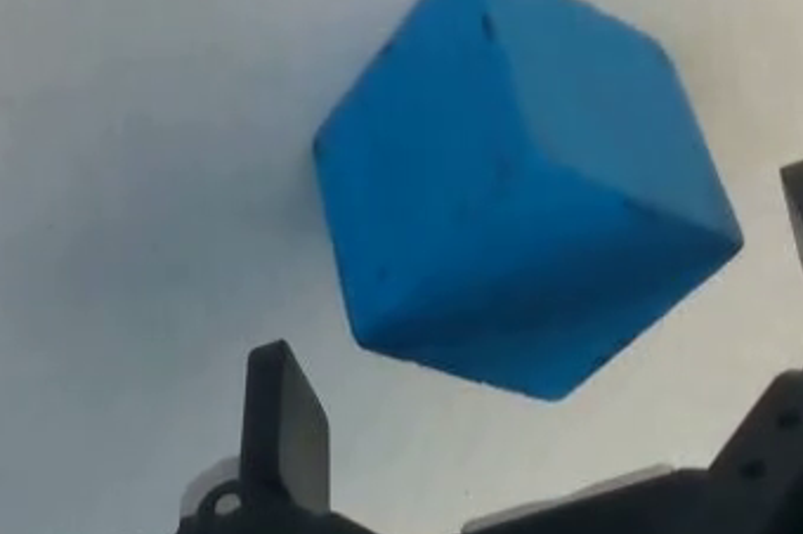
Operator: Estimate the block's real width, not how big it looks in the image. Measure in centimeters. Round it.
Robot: Roughly 7cm
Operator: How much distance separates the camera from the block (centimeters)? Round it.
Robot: Roughly 21cm
